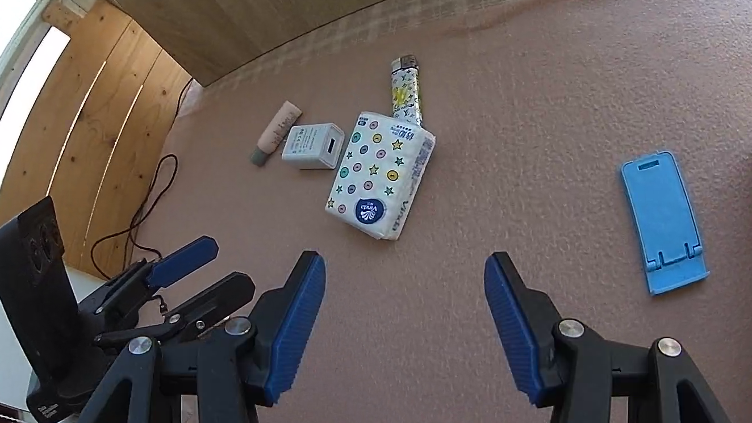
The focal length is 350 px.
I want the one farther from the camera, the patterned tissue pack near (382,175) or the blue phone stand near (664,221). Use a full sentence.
From the camera's viewpoint, the farther of the patterned tissue pack near (382,175) and the blue phone stand near (664,221) is the patterned tissue pack.

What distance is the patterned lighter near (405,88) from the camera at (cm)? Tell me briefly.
The depth of the patterned lighter near (405,88) is 27.2 cm.

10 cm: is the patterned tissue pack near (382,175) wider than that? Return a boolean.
false

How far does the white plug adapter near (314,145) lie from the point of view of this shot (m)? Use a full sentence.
The range from the camera to the white plug adapter near (314,145) is 0.279 m.

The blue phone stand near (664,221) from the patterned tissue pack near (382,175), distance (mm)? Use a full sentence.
distance from the blue phone stand near (664,221) to the patterned tissue pack near (382,175) is roughly 172 mm

